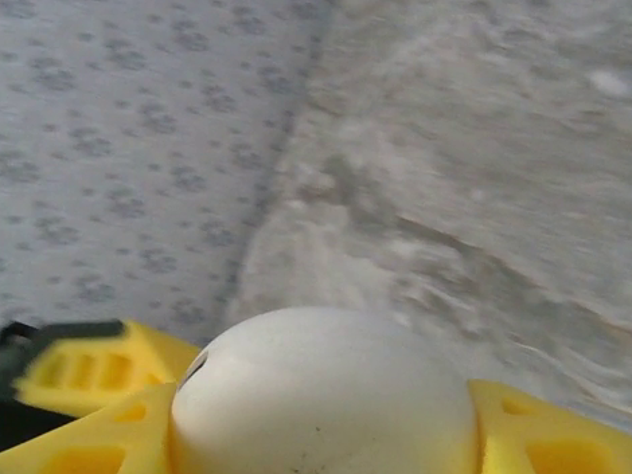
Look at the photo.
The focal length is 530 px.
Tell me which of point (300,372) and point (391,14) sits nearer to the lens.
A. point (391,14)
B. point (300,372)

B

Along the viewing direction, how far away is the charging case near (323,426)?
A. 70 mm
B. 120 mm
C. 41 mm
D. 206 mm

A

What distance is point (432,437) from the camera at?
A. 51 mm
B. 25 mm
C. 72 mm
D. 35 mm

C

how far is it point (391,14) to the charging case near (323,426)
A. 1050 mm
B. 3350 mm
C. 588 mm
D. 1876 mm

C

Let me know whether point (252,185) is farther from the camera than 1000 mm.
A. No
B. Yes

A

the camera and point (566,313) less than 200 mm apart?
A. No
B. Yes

A

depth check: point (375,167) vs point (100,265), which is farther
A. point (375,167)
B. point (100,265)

B

